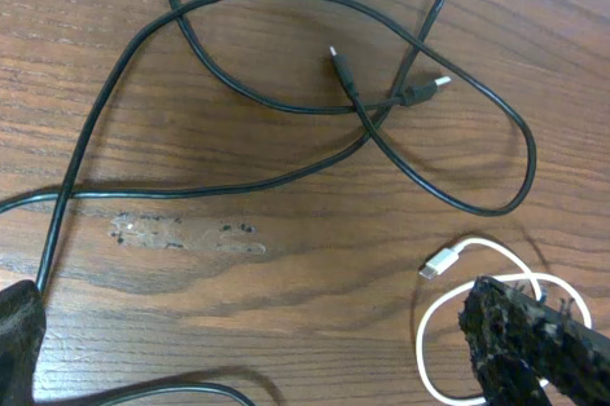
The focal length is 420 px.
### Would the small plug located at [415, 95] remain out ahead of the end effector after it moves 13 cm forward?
Yes

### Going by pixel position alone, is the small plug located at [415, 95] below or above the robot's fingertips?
Above

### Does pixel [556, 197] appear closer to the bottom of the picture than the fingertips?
No

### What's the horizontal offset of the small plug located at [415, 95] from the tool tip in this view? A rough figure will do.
Right by 10 cm

